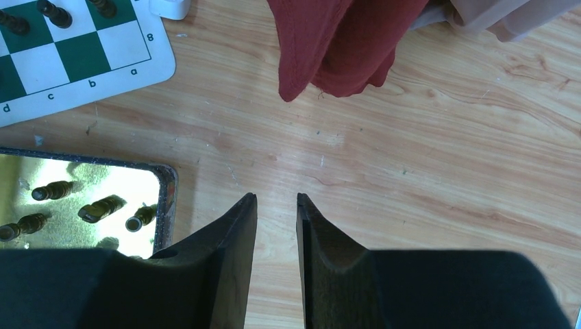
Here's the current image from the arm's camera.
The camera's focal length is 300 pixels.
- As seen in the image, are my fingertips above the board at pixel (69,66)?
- No.
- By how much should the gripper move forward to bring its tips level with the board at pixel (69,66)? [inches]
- 6.0 inches.
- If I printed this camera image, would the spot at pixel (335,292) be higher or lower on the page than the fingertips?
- Lower.
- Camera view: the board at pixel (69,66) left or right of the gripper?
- Left.
